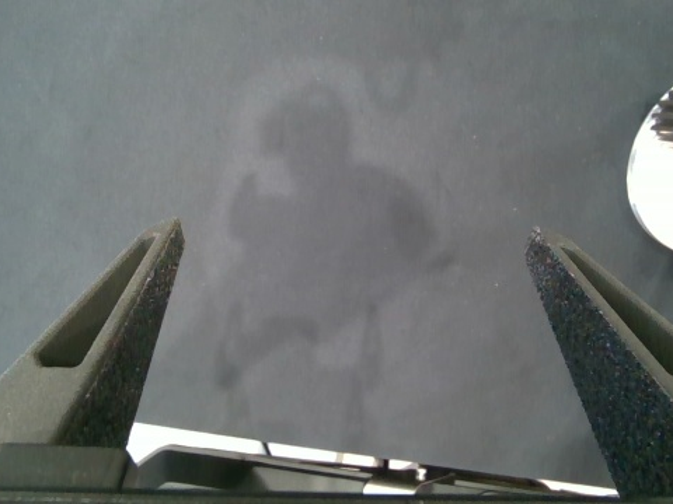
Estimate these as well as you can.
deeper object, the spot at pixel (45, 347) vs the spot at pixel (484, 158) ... the spot at pixel (484, 158)
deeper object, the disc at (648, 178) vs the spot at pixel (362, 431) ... the spot at pixel (362, 431)
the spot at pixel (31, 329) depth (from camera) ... 346 mm
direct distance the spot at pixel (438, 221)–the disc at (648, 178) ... 147 mm
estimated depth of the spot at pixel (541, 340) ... 364 mm
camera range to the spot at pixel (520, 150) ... 321 mm
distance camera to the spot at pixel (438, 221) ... 333 mm
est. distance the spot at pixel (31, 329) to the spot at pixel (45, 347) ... 330 mm
